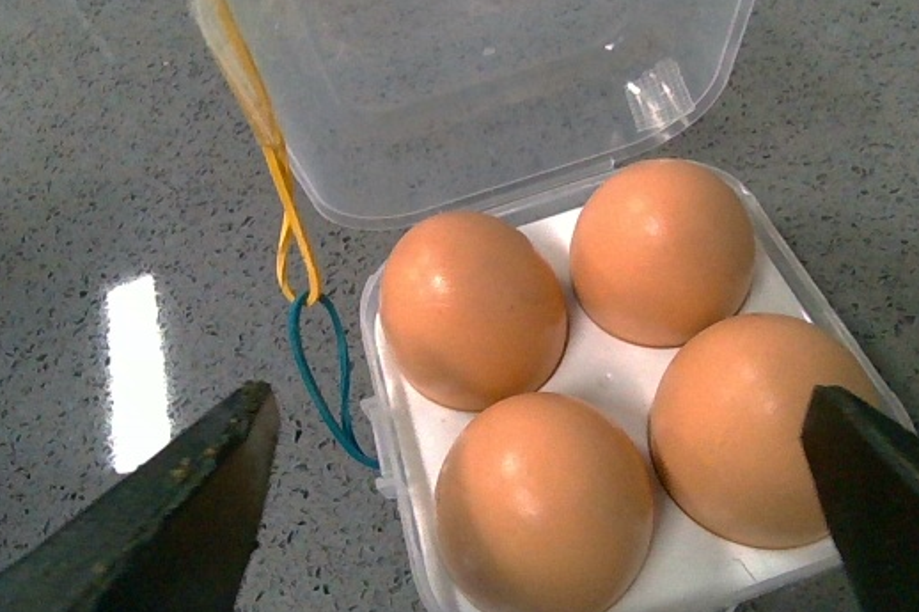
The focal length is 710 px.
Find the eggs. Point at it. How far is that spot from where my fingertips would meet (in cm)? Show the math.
Where the fingertips would meet: at (527, 405), depth ≈ 10.0 cm
Eggs: at (536, 407), depth ≈ 12.4 cm
Forward = object depth - fingertip depth = 12.4 - 10.0 = 2.4 cm
Right of the fingertips ≈ 0.4 cm
Down from the fingertips ≈ 0.6 cm
Distance = √(forward² + right² + down²) = √(2.4² + 0.4² + 0.6²) = 2.5 cm
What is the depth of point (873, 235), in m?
0.202
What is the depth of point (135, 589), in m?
0.068
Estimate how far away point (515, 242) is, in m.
0.153
